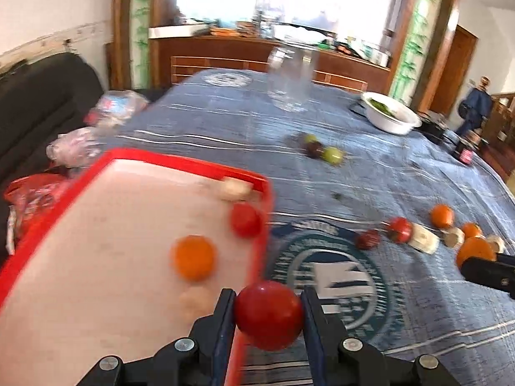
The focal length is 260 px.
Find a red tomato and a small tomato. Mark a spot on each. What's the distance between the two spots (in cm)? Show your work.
Red tomato: at (268, 315), depth ≈ 9.8 cm
Small tomato: at (245, 219), depth ≈ 22.6 cm
Difference across the image ≈ 4.7 cm
Depth difference = 22.6 - 9.8 = 12.8 cm
Total distance = sqrt(difference across the image^2 + depth difference^2) = sqrt(4.7^2 + 12.8^2) = 13.6 cm
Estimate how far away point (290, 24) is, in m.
1.014
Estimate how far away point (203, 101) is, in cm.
46.9
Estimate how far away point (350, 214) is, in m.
0.291
